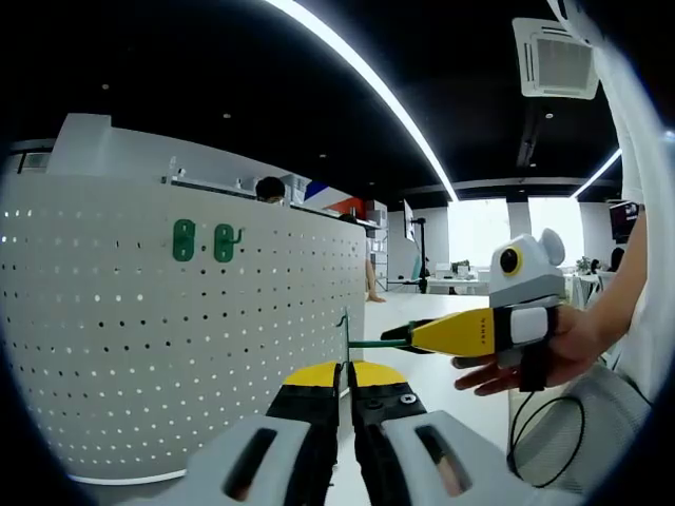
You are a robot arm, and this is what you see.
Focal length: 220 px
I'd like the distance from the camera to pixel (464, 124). 2431 millimetres
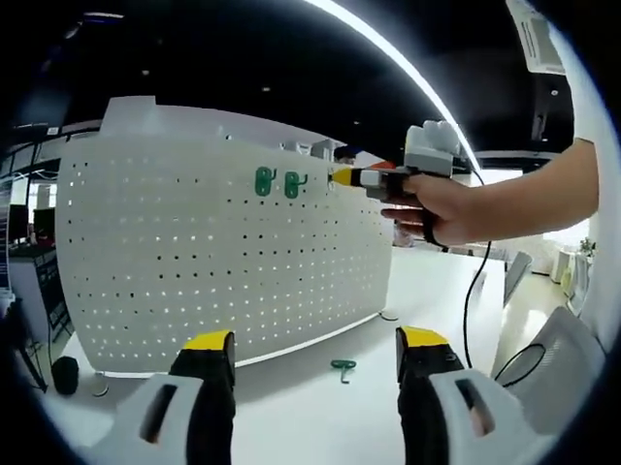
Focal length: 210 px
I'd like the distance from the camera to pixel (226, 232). 274 millimetres
